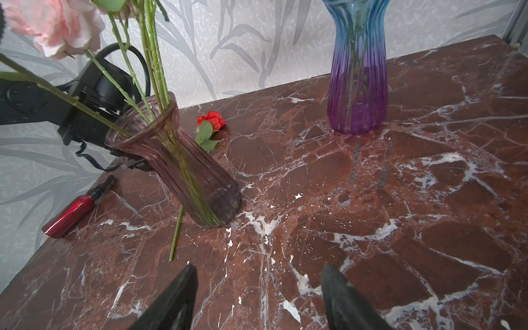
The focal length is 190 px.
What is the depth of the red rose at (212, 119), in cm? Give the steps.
Actual span ≈ 7.2 cm
Opposite edges: (202, 116), (225, 124)
Span in the image = √((225 - 202)² + (124 - 116)²) = 24 px
Depth = focal length · actual span / span in the image = 190 · 7.2 / 24 = 57.0 cm
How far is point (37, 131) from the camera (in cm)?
58.6
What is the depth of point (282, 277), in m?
0.265
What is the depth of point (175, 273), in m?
0.326
